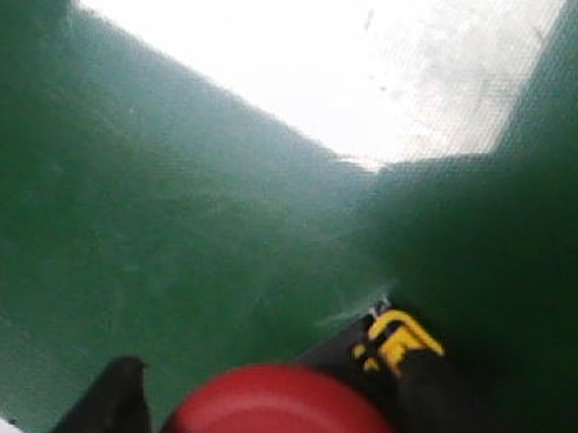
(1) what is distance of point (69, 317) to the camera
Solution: 19.1 centimeters
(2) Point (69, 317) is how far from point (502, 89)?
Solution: 11.0 centimeters
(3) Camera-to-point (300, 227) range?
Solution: 17.9 centimeters
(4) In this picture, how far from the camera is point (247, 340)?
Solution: 18.2 centimeters
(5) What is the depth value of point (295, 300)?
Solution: 18.0 centimeters
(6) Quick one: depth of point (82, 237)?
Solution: 19.0 centimeters
